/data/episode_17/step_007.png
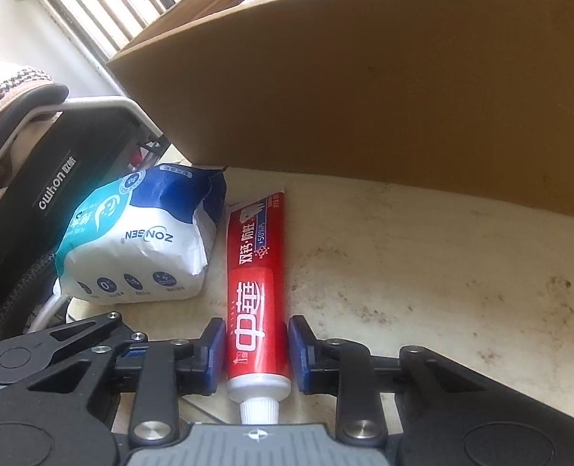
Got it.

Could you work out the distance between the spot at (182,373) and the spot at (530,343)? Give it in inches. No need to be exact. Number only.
5
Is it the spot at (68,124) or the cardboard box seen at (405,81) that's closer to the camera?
cardboard box seen at (405,81)
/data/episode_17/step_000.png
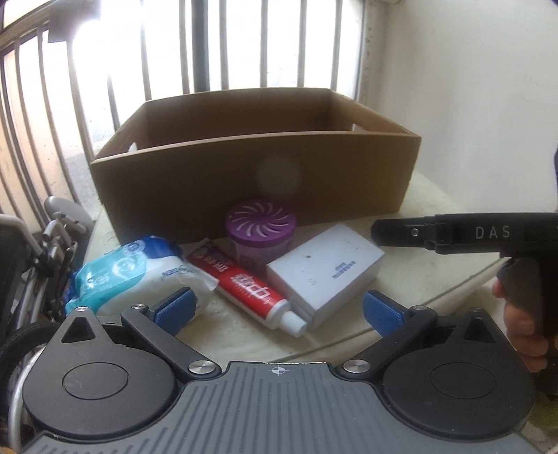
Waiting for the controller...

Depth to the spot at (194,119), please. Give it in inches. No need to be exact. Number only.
16
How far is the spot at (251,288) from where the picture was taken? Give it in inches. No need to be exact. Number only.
8
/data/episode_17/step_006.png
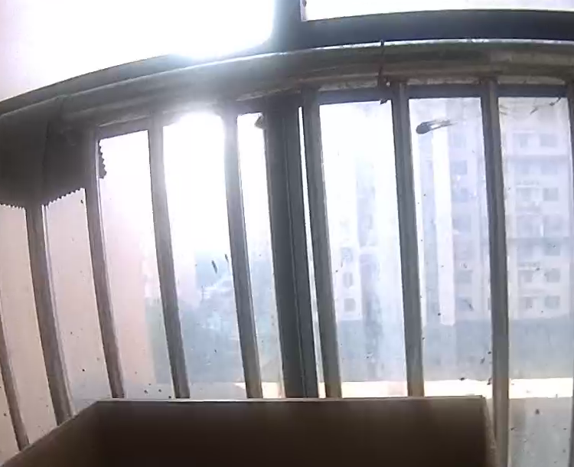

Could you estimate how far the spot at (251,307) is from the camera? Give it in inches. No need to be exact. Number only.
31
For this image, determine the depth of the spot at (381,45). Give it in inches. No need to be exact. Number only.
27
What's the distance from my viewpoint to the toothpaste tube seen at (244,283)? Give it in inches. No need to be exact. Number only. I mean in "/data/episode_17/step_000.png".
8
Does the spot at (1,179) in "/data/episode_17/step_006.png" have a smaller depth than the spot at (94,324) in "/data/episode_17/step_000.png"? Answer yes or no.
No.
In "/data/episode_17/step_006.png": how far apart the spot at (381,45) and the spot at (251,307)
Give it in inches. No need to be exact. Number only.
16
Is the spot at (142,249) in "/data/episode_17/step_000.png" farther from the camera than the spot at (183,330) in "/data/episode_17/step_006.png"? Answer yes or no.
No.
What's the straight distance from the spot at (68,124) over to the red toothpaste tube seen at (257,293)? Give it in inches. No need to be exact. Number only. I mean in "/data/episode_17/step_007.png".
17
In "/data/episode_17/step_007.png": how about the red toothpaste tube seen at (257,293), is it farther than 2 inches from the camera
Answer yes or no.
Yes.
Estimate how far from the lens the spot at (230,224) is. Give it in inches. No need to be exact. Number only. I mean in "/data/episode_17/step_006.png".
31
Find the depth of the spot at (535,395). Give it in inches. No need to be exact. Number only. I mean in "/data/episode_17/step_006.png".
28
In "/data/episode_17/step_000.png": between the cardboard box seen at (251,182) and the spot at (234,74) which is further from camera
spot at (234,74)
